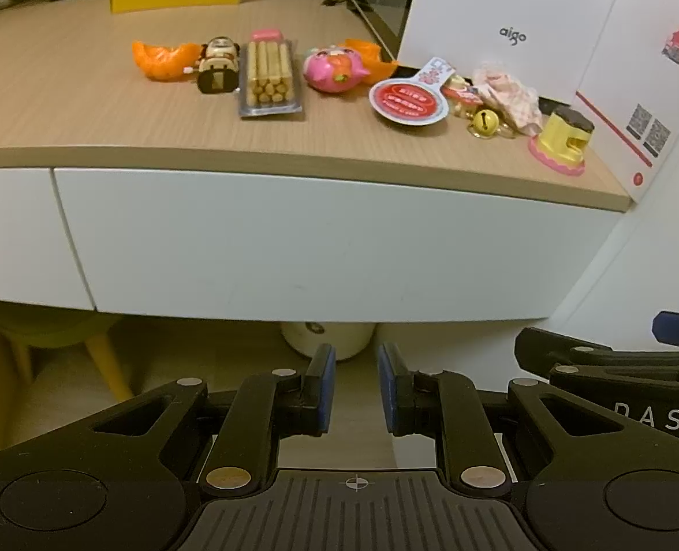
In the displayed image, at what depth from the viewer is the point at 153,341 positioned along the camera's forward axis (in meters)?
0.963

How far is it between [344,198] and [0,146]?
24.0 centimetres

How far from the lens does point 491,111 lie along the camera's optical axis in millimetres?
301

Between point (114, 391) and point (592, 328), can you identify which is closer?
point (592, 328)

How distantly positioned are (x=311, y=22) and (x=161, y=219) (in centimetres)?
33.5

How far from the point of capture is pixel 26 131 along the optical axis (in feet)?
0.732

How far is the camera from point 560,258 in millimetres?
335

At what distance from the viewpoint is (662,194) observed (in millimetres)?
262

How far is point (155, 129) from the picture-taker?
9.61 inches

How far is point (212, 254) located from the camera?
11.61 inches

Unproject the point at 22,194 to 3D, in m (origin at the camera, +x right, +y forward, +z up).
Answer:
(-0.219, 0.234, 0.052)

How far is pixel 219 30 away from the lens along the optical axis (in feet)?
1.295

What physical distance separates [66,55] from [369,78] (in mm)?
290

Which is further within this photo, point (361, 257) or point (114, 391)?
point (114, 391)

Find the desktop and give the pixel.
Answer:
[36,109]

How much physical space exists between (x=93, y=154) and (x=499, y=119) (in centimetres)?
30.4

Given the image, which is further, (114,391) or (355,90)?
(114,391)

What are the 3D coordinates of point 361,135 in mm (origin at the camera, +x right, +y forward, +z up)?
(14, 273, 92)
